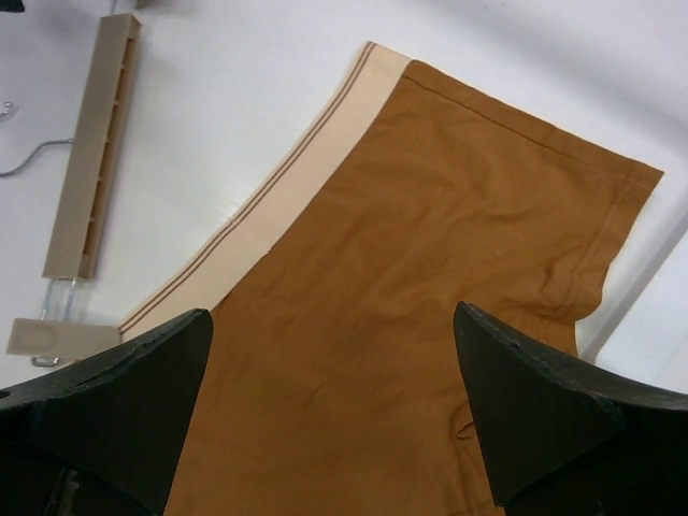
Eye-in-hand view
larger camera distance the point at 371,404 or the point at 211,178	point at 211,178
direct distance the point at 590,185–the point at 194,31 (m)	0.298
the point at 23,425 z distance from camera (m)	0.063
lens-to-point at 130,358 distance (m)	0.097
